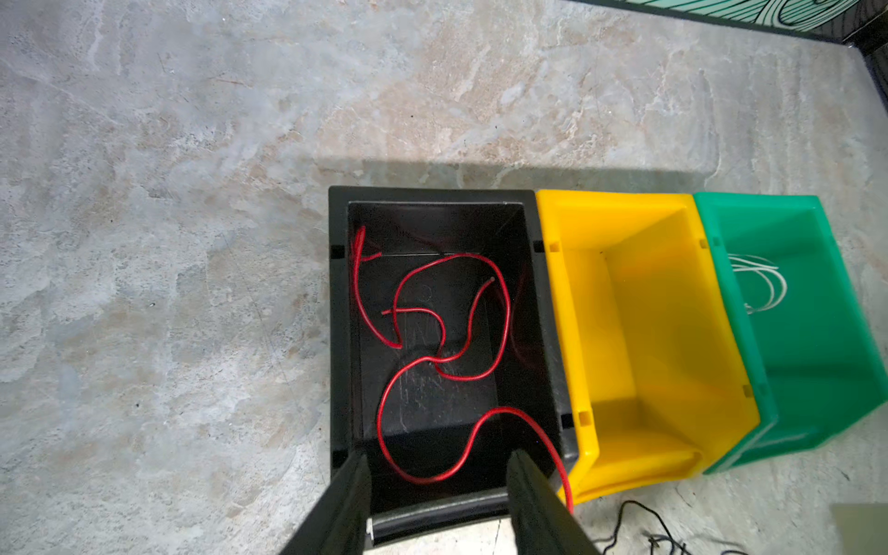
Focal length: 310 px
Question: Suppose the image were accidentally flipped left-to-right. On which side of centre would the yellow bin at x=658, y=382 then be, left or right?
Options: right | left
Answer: left

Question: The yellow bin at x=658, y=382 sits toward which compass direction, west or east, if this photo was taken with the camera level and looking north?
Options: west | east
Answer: east

